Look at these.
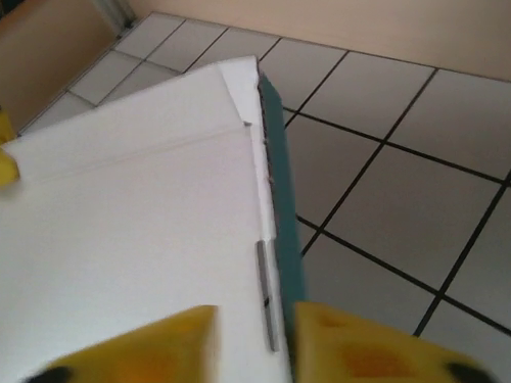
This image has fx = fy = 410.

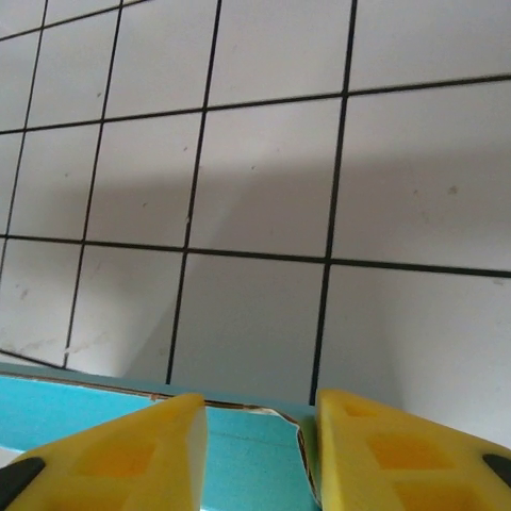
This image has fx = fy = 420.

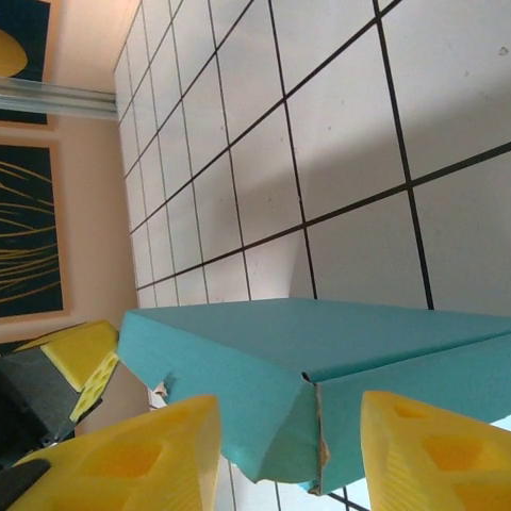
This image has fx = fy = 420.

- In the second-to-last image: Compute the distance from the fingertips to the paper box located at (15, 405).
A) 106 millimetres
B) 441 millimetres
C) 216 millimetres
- A
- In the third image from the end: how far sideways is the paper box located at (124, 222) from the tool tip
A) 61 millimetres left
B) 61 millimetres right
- A
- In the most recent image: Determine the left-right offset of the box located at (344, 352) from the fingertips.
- 18 millimetres right
